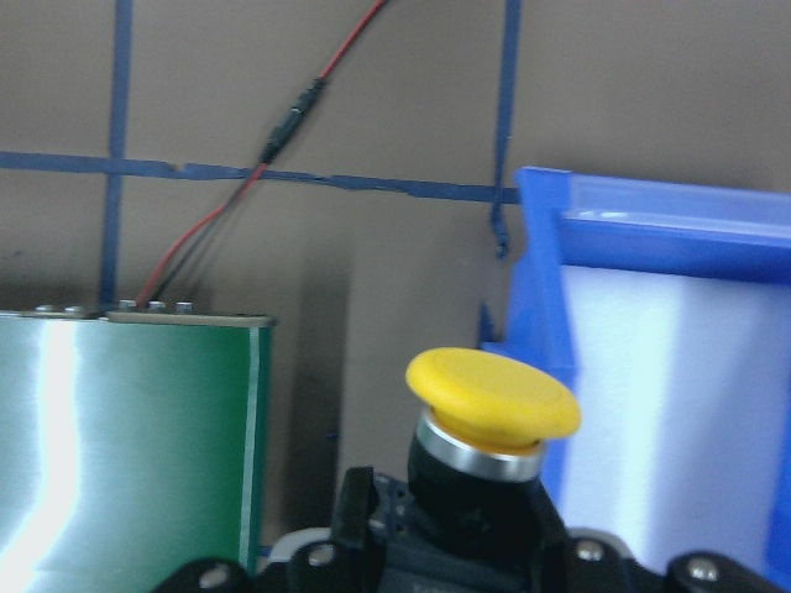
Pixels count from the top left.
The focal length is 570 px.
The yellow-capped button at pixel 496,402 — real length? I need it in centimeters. about 4.2 centimeters
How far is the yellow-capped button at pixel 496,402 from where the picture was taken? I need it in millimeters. about 129 millimeters
